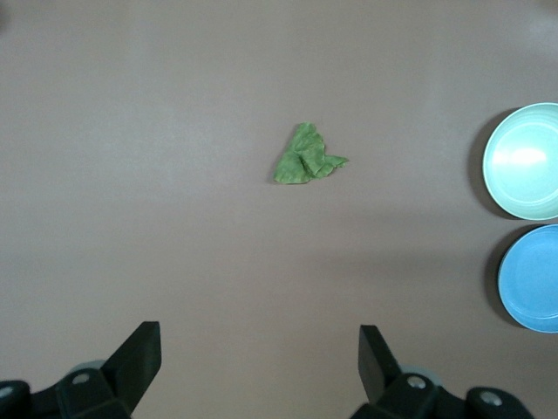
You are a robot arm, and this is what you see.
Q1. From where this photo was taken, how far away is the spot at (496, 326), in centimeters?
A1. The depth is 62 centimeters.

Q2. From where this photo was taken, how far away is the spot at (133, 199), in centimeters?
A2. The depth is 61 centimeters.

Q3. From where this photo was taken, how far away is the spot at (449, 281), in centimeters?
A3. The depth is 62 centimeters.

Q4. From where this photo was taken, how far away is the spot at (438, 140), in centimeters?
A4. The depth is 59 centimeters.

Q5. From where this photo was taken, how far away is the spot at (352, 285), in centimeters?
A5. The depth is 62 centimeters.

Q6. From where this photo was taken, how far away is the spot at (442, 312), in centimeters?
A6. The depth is 62 centimeters.

